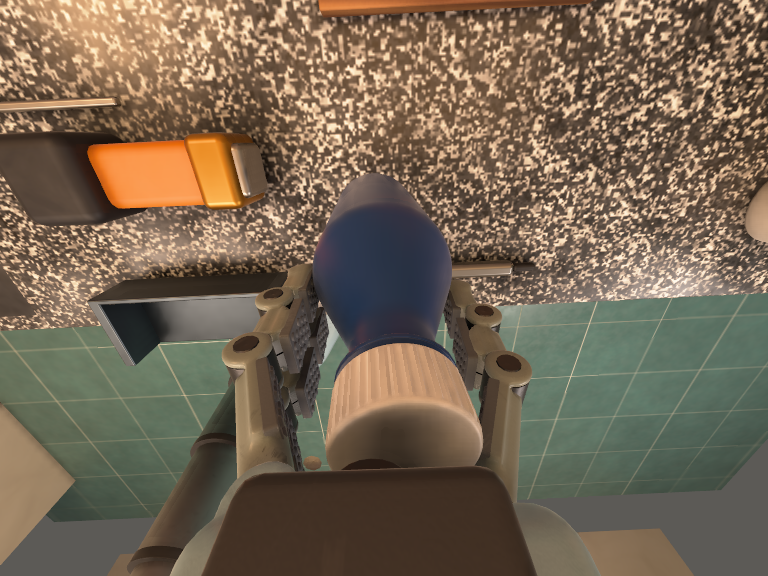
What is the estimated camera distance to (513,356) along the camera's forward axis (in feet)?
0.316

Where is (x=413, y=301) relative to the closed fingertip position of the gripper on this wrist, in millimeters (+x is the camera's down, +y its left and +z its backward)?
(-5, -10, 60)

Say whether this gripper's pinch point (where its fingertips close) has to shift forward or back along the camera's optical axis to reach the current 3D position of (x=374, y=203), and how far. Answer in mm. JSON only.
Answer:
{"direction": "back", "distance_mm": 26}

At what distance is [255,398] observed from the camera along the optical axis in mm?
72

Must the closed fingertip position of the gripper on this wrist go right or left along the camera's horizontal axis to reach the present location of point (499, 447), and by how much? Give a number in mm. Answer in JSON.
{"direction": "right", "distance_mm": 30}

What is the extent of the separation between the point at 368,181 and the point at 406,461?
16.8 centimetres

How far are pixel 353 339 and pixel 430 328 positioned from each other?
0.075 feet

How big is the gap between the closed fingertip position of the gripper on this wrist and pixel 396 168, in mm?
194

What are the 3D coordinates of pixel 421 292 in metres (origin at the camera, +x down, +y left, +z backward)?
(0.001, -0.012, -0.090)

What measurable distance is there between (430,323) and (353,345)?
0.025m

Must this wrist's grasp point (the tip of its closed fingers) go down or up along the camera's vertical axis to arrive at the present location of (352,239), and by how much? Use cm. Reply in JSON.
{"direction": "up", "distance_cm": 2.7}

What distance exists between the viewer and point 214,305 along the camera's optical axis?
0.348 metres

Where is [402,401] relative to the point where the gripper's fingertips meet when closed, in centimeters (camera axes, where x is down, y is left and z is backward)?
(1.1, -0.4, 9.6)

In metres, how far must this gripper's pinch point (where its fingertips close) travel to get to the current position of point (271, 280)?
0.212

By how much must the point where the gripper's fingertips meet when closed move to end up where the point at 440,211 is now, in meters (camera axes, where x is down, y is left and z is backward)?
(-0.093, -0.062, -0.163)

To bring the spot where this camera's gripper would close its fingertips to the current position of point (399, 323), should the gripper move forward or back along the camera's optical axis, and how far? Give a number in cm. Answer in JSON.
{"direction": "back", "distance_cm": 7.1}

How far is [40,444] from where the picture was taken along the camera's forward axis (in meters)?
1.838

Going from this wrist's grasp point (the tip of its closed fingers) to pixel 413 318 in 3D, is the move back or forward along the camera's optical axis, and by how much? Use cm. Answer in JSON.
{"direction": "back", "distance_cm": 6.6}

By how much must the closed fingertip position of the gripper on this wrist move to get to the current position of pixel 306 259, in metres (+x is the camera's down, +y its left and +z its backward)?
(-0.042, 0.090, -0.186)

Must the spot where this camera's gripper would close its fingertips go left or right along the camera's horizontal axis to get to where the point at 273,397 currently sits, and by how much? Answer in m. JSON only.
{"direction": "left", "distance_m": 0.028}
